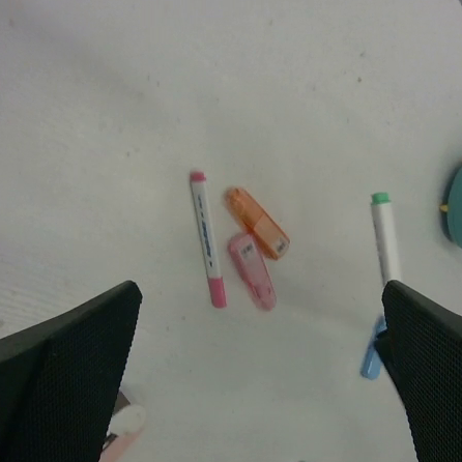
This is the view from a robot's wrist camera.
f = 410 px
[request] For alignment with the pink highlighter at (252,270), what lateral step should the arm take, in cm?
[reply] Maybe 1.5 centimeters to the left.
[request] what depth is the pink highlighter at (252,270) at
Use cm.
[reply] 37.5 centimeters.
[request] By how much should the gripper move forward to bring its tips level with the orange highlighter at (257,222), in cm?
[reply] About 18.1 centimeters along the axis.
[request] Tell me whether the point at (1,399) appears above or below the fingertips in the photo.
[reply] In the photo, the point at (1,399) is below the fingertips.
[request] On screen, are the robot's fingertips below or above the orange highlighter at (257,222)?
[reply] The robot's fingertips appear below the orange highlighter at (257,222) in the camera image.
